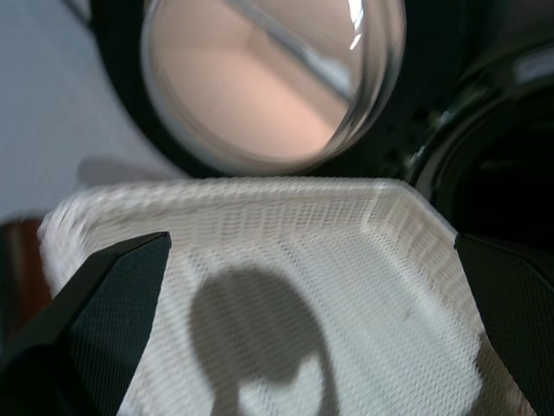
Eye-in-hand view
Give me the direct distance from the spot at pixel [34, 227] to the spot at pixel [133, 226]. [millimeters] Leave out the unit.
79

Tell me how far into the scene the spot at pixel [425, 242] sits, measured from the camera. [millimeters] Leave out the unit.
479

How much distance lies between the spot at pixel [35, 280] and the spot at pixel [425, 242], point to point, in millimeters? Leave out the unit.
448

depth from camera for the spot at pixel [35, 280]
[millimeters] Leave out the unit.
217

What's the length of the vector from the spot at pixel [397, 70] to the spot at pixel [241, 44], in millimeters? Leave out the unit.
177

